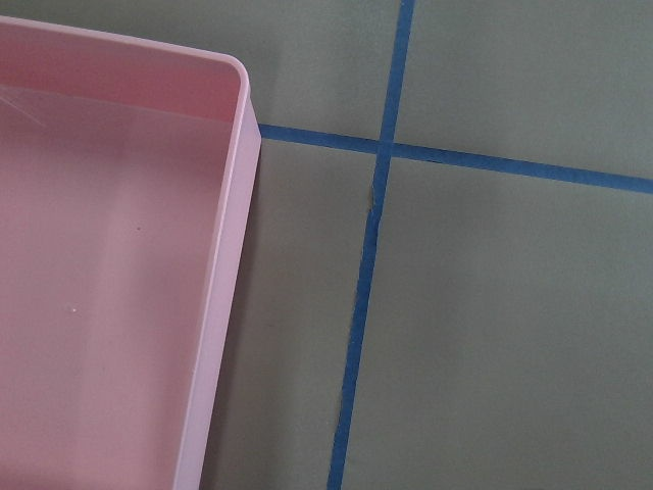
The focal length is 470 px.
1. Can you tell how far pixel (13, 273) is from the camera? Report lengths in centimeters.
Pixel (13, 273) lies at roughly 34.6 centimeters from the camera.
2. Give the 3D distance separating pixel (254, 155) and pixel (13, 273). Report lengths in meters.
The estimated distance from pixel (13, 273) to pixel (254, 155) is 0.200 meters.
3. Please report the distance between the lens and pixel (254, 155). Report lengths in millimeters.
From where the picture was taken, pixel (254, 155) is about 322 millimeters away.
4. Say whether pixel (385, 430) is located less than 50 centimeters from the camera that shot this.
yes
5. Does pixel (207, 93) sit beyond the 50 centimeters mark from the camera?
no
